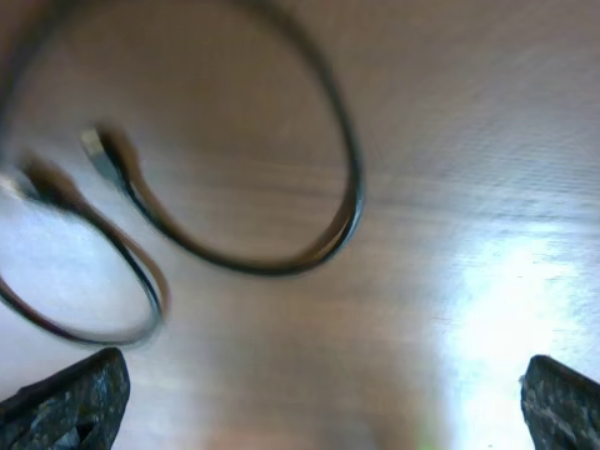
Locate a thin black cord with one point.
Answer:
[353,175]

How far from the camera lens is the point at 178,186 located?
0.790 ft

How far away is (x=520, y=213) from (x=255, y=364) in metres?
0.22

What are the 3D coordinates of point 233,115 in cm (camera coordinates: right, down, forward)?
(-3.4, -5.7, 21.3)

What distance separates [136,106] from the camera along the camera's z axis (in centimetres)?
21.8

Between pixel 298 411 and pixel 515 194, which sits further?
pixel 298 411

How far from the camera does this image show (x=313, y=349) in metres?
0.30

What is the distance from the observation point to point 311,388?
0.32m

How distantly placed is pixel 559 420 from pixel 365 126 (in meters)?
0.16

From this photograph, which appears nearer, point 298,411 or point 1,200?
point 1,200

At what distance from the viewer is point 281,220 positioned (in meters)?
0.24

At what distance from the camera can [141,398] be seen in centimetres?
36.4

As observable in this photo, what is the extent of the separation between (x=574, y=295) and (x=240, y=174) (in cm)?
21.5

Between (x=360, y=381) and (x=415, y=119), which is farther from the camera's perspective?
(x=360, y=381)

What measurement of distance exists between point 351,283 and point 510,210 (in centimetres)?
10.4

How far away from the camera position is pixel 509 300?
9.76 inches

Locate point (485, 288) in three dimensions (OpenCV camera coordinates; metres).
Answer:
(0.116, 0.040, 0.246)

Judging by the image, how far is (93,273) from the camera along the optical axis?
0.948 feet
